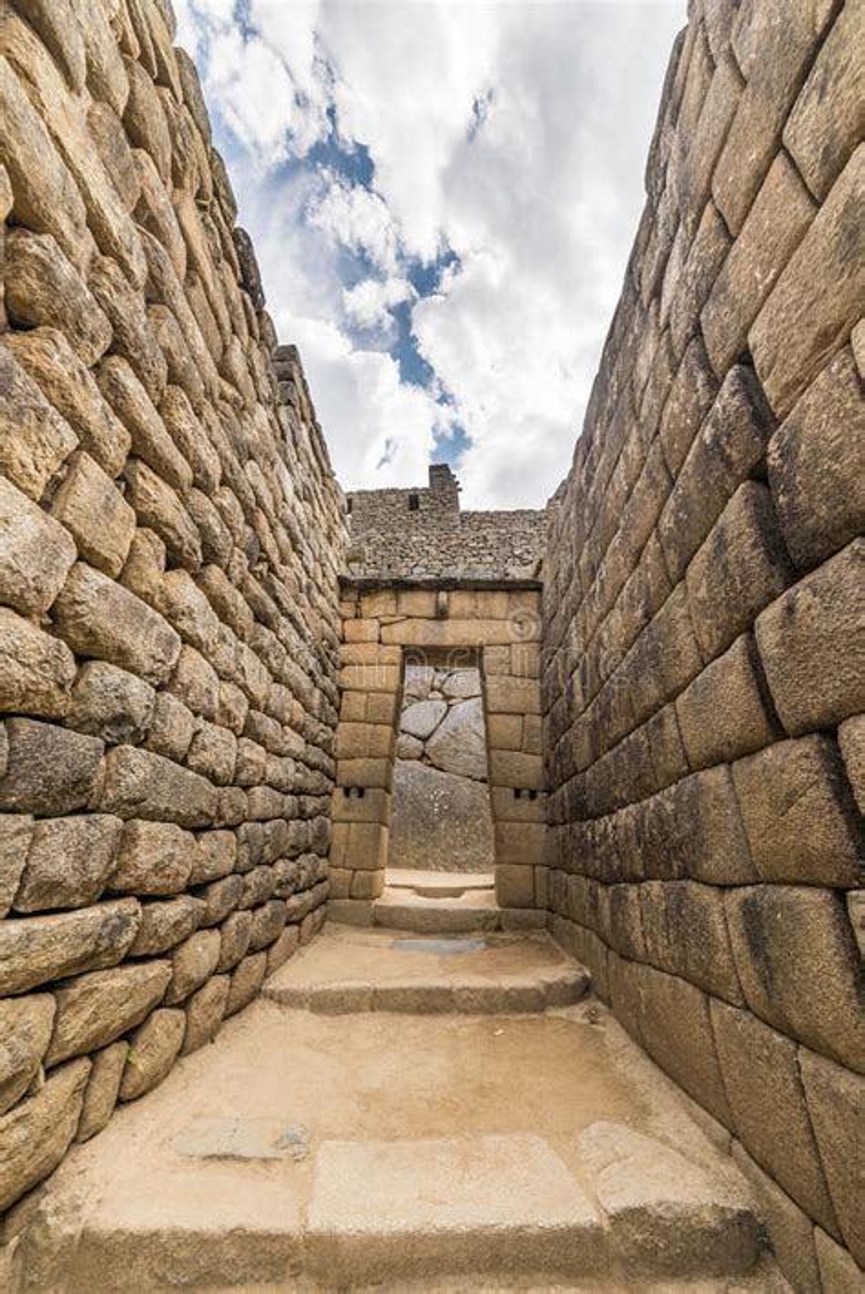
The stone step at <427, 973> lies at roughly 400 centimeters from the camera.
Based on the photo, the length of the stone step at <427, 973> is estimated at 191 centimeters.
